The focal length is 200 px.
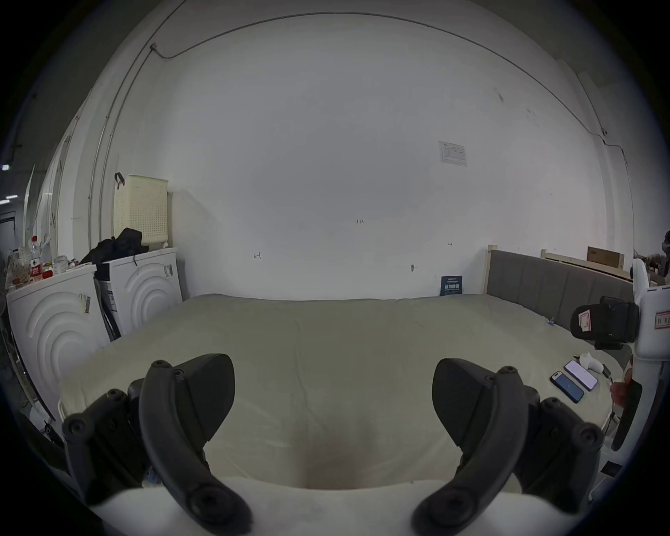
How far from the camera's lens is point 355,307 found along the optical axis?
104.5cm

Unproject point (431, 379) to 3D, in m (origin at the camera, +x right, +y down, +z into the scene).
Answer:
(0.270, 0.310, 0.458)

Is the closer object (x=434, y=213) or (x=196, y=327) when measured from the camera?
(x=196, y=327)

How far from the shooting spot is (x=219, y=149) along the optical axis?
1.056 m

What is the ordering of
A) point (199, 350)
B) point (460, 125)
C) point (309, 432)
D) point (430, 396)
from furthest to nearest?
point (460, 125), point (199, 350), point (430, 396), point (309, 432)

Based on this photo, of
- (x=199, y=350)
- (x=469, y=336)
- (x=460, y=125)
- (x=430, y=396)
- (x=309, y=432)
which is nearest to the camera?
(x=309, y=432)

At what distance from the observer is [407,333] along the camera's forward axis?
2.413 feet

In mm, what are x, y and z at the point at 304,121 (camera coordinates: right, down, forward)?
(-198, -941, 1032)

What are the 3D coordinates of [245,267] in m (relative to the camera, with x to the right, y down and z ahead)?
(-0.586, -0.008, 1.209)

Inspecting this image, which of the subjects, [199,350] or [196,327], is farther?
[196,327]

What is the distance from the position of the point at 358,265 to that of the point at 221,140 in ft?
4.223

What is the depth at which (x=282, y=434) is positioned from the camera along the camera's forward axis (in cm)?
30.5

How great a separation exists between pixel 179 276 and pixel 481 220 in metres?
2.297

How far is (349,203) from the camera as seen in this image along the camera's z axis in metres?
1.140

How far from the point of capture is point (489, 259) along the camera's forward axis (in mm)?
1121

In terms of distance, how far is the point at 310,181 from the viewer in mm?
1113

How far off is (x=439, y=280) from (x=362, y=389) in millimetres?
1029

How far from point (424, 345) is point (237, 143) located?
1.540 metres

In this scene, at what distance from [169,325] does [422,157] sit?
172.2 cm

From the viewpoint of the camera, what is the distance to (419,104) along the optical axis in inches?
39.47

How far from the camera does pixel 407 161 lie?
1.092m

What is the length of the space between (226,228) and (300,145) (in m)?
0.716

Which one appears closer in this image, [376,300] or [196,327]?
[196,327]
